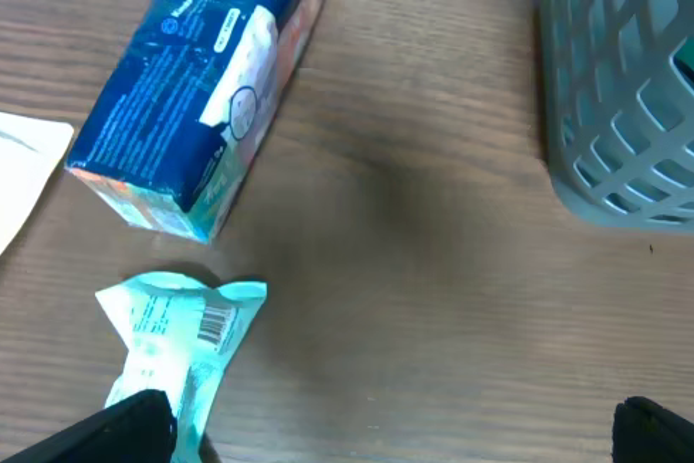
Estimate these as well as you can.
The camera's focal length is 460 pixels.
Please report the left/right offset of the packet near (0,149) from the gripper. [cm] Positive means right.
-21.4
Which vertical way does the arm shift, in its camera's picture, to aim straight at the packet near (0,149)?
up
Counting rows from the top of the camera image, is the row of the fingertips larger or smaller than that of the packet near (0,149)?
larger
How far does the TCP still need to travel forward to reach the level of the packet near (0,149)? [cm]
17.8
